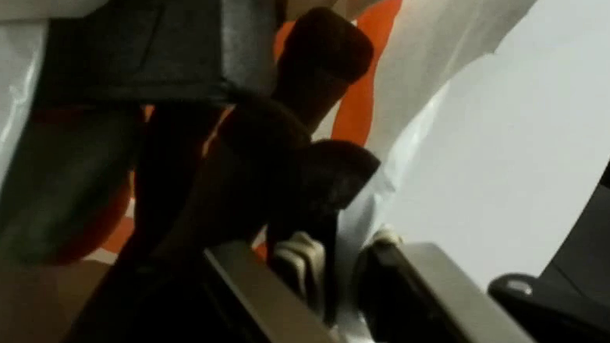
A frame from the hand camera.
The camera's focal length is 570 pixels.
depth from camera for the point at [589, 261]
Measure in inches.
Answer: 39.2
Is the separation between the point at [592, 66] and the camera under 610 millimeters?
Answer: Yes.
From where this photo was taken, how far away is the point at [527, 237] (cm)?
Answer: 48.8
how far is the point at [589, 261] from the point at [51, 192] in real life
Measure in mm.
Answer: 1009
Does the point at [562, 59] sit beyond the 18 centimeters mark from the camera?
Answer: Yes.
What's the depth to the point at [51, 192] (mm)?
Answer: 147
